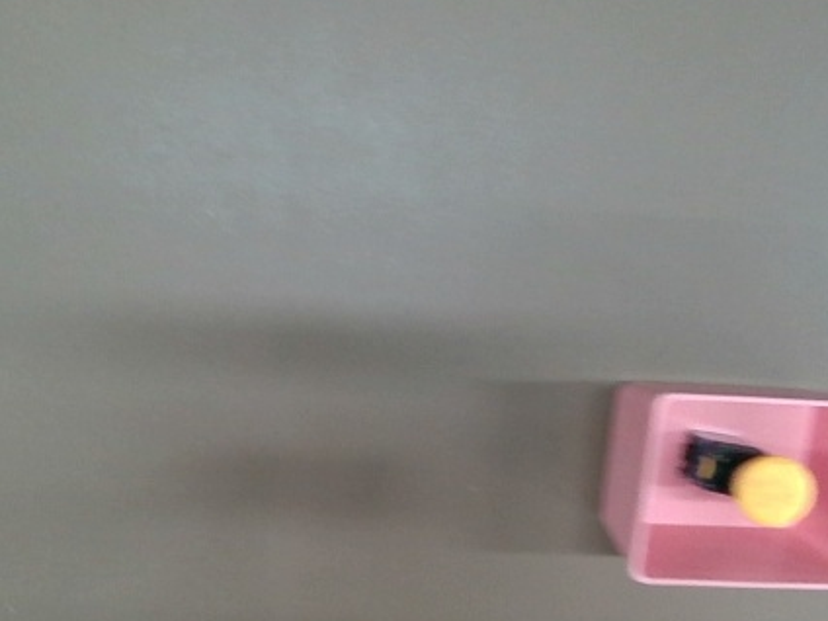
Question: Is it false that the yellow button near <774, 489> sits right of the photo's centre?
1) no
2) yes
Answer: 1

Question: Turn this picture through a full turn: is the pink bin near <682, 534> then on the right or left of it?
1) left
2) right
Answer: 2

